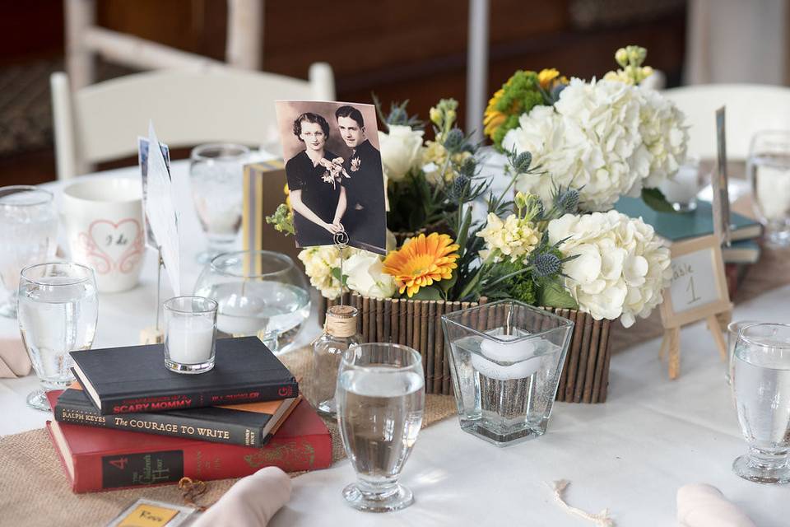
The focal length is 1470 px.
**does the black and white photograph sit further than 0.8 metres away from the lens
[A] No
[B] Yes**
[B]

**does the clear drinking glass at pixel [379, 421] sit further than 2 metres away from the lens
[A] Yes
[B] No**
[B]

**does the red hardcover book at pixel [183, 454] sit further than 0.8 metres away from the lens
[A] No
[B] Yes**
[B]

